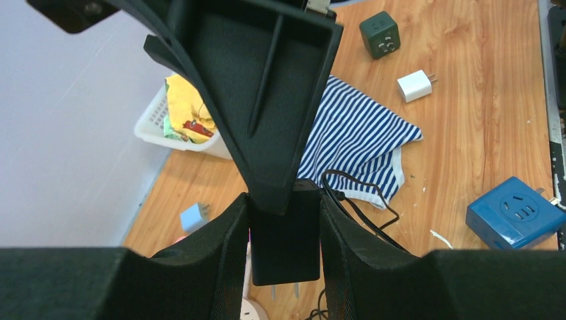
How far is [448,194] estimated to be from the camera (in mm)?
382

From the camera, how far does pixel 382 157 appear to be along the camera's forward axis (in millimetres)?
449

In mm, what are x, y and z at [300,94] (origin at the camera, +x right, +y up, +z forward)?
(5, 28, 118)

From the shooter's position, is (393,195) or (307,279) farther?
(393,195)

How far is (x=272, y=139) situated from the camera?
11.8 cm

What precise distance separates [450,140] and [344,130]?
162 millimetres

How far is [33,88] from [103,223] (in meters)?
0.283

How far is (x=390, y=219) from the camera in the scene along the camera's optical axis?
1.306 feet

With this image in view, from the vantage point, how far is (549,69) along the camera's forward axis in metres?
0.407

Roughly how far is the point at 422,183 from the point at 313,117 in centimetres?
34.3

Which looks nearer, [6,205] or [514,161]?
[514,161]

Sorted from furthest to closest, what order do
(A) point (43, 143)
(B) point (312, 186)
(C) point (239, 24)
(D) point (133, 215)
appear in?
(D) point (133, 215)
(A) point (43, 143)
(B) point (312, 186)
(C) point (239, 24)

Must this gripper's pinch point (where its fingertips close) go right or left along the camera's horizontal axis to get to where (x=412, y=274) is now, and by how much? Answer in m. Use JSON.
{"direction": "right", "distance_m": 0.019}

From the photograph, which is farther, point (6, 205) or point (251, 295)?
point (6, 205)

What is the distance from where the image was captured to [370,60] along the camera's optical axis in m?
0.573

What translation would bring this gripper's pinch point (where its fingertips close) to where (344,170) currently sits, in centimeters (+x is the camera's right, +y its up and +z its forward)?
(8.9, 0.7, 30.3)

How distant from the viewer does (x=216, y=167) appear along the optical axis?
0.606m

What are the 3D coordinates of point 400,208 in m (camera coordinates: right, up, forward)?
(0.156, -0.063, 0.400)

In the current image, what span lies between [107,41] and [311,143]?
0.473 m

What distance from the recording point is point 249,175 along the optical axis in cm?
11.8

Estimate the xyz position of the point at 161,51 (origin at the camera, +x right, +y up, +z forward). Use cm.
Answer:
(-7.4, 6.5, 16.6)

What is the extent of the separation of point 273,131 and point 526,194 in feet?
1.009

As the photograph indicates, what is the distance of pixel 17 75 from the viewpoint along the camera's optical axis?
0.471 meters

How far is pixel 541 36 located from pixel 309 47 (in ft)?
1.712

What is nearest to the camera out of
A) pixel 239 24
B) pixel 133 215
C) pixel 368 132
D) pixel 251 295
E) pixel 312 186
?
pixel 239 24

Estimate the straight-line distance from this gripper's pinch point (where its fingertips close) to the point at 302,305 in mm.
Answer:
298

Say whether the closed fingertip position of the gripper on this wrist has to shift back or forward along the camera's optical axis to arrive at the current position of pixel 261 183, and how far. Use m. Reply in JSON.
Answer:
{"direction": "back", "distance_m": 0.031}
